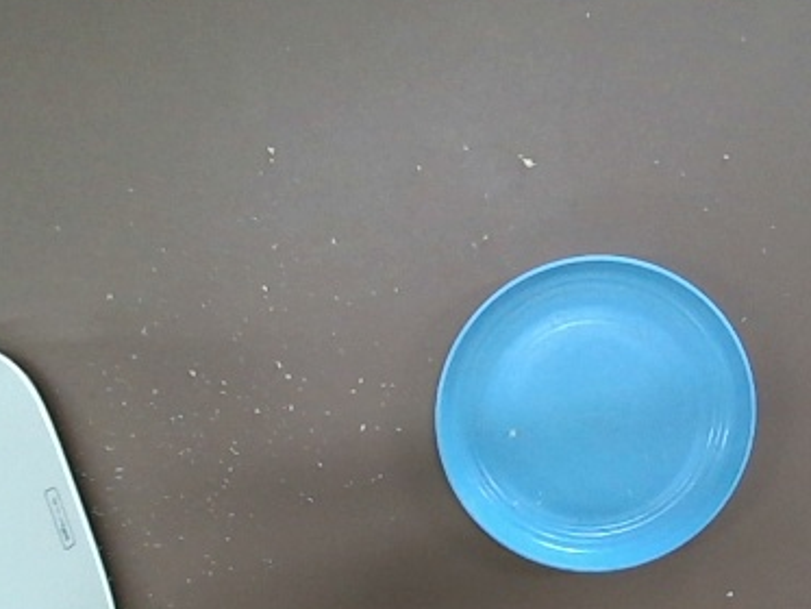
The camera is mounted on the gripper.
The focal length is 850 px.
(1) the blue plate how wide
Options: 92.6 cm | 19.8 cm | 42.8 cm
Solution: 19.8 cm
